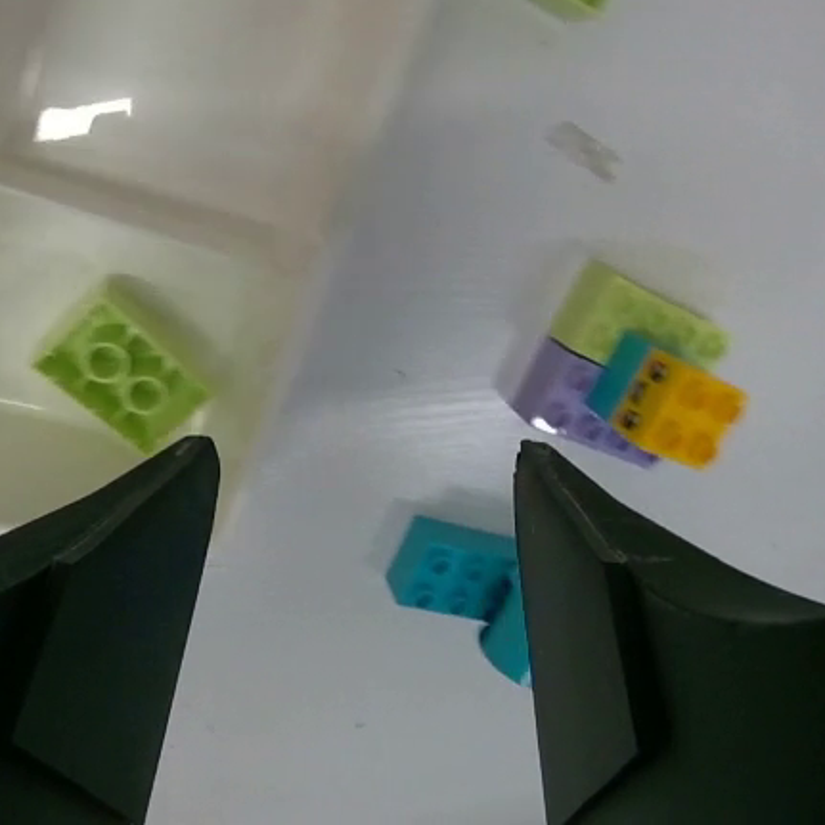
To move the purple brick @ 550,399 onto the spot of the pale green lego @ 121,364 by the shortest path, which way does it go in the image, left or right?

left

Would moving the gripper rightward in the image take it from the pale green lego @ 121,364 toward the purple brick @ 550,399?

yes

